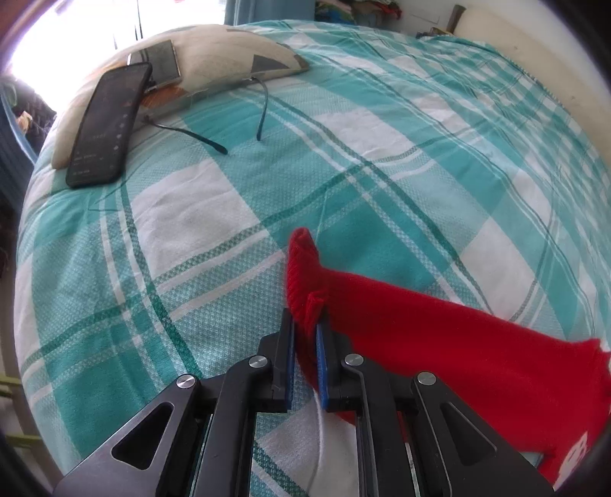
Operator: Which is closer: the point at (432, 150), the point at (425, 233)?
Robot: The point at (425, 233).
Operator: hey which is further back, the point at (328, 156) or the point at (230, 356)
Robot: The point at (328, 156).
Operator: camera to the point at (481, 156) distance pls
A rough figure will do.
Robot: Approximately 20 centimeters.
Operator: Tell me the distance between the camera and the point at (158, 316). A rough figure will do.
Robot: Approximately 10 centimeters.
